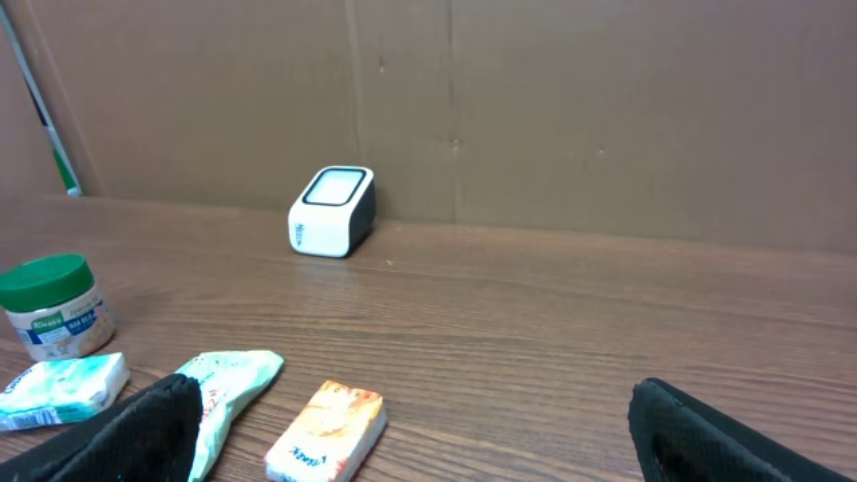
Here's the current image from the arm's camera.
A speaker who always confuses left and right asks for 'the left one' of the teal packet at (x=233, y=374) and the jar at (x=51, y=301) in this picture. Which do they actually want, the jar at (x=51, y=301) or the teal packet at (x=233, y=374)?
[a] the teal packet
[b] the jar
a
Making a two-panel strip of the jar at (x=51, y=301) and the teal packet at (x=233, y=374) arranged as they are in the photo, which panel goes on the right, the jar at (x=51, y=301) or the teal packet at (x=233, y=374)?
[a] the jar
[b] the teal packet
b
